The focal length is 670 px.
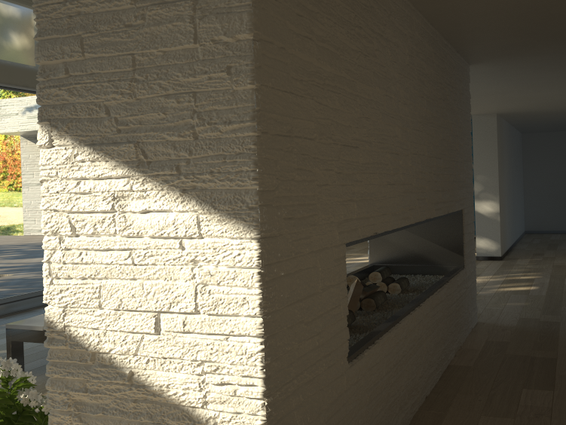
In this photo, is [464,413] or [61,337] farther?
[464,413]

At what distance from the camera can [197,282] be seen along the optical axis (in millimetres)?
1722

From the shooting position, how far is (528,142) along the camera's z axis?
42.1 feet

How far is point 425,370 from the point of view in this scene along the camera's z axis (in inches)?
131

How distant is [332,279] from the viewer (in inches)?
82.9

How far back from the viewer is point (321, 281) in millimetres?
2011

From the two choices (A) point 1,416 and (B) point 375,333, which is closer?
(A) point 1,416

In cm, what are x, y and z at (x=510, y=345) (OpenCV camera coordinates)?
(148, 86, 433)

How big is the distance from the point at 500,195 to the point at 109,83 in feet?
25.7

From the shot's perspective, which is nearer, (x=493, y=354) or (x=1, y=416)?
(x=1, y=416)

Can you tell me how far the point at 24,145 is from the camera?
6.37m

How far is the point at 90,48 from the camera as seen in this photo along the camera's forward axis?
1820 mm

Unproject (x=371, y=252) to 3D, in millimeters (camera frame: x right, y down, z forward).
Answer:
(649, 293, 4874)

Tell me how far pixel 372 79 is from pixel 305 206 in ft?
2.87

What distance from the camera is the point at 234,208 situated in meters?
1.67

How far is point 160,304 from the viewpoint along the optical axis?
1766 mm

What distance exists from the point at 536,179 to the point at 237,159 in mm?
12243

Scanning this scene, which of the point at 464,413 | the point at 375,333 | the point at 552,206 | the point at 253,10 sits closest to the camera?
the point at 253,10

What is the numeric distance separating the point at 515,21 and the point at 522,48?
0.84m

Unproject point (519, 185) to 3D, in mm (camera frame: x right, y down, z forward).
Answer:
(4299, -486, 12043)

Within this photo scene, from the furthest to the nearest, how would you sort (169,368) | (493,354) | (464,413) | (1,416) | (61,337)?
(493,354)
(464,413)
(1,416)
(61,337)
(169,368)

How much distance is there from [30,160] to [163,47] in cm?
516

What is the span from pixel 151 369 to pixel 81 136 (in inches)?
26.1
